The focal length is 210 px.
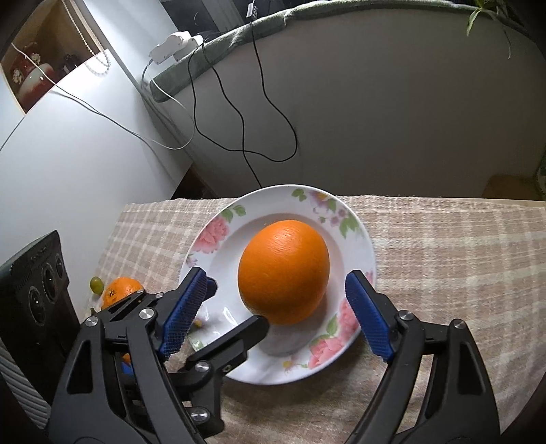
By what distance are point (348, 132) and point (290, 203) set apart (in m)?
0.336

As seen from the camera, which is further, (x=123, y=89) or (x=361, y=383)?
(x=123, y=89)

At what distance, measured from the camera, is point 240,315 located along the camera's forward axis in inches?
6.93

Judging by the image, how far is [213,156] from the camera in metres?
0.628

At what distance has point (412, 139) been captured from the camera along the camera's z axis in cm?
38.8

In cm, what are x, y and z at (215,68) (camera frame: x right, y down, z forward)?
(-12.7, -31.8, 36.1)

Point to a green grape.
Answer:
(96,284)

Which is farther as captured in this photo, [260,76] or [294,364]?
[260,76]

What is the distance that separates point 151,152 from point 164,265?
0.430 meters

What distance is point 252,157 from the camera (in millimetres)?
587

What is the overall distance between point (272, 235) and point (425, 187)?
0.558m

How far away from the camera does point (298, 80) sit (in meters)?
0.363

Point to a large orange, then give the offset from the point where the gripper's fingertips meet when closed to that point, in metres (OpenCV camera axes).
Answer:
(284, 272), offset (0.005, -0.003, -0.008)

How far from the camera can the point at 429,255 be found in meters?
0.145

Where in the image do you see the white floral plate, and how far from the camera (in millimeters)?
(345, 224), 164 millimeters

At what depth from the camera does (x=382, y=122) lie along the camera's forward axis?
38.5cm

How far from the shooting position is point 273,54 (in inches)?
12.66

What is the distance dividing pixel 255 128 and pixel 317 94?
17.5 centimetres

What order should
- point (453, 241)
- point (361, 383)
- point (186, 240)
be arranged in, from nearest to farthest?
point (361, 383) < point (453, 241) < point (186, 240)

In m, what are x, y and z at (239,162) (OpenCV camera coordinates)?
(-0.107, -0.161, 0.620)
